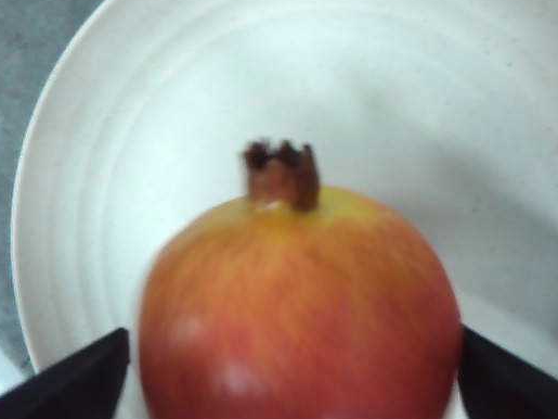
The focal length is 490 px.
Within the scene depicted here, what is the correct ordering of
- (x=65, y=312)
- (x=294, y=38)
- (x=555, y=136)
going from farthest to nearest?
(x=65, y=312)
(x=294, y=38)
(x=555, y=136)

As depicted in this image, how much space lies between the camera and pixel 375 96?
14.6cm

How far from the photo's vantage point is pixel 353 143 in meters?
0.15

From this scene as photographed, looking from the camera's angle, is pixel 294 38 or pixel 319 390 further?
pixel 294 38

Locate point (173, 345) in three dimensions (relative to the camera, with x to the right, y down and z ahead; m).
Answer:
(-0.020, 0.026, 0.093)

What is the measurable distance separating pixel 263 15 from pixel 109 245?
0.09 m

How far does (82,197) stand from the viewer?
17.3 cm

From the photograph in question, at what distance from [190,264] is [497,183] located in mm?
90

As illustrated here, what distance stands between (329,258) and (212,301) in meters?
0.02

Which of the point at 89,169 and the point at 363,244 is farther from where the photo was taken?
the point at 89,169

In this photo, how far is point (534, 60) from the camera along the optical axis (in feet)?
0.42

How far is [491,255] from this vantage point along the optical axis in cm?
13.8

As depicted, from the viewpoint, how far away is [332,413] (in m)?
0.09

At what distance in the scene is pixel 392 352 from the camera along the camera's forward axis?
0.293ft

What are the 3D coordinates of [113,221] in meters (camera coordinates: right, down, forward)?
(-0.058, 0.004, 0.175)

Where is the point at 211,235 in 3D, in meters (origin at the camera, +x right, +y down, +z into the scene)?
(-0.013, 0.005, 0.099)

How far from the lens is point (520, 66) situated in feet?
0.43

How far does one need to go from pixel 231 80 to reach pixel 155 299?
0.09 meters

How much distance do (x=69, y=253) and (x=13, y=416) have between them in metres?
0.10

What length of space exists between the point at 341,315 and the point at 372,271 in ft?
0.04

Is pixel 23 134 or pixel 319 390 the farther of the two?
pixel 23 134

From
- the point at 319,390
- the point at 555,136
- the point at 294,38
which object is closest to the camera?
the point at 319,390

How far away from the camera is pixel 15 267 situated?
6.89 inches
